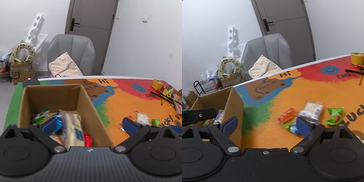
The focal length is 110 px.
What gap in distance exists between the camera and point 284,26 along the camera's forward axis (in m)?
1.707

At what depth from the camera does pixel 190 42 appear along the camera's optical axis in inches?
62.77

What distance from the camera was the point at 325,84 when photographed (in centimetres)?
39.1

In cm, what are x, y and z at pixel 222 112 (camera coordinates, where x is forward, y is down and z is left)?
(31.1, 6.7, 15.6)

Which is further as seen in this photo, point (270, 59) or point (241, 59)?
point (241, 59)

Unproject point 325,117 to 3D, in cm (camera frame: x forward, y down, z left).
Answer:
(27.2, 7.2, -14.5)

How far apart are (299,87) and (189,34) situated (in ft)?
7.627

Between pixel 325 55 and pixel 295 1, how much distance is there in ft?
3.596

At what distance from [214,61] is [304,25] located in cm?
183.9

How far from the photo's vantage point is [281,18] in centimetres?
162.3

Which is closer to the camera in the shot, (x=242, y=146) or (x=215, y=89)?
(x=242, y=146)

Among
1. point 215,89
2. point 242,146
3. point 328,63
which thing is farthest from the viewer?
point 215,89

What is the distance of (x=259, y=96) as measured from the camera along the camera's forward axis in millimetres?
444

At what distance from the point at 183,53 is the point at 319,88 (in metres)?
2.536

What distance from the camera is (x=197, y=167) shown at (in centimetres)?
3.4

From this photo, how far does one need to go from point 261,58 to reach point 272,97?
74.7 cm

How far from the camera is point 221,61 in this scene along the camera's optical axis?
157.2cm

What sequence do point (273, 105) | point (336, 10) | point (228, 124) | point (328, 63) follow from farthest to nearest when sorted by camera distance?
point (336, 10) → point (328, 63) → point (273, 105) → point (228, 124)

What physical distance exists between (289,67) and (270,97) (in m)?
0.681

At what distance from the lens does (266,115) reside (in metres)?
0.342

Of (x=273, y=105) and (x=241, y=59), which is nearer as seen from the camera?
(x=273, y=105)

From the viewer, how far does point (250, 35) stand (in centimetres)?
174.3

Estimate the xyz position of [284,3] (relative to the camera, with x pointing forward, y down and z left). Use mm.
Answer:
(1466, -1522, -229)
